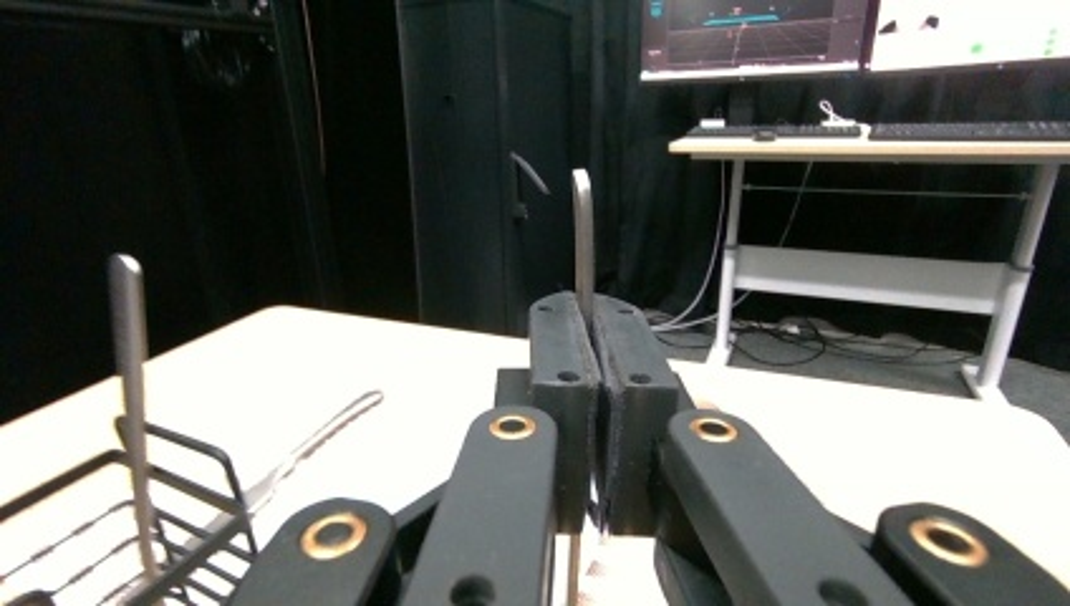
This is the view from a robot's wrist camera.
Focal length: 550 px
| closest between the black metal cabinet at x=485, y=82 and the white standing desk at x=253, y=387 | white standing desk |
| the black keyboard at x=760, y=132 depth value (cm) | 133.4 |
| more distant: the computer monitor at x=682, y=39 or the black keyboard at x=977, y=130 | computer monitor |
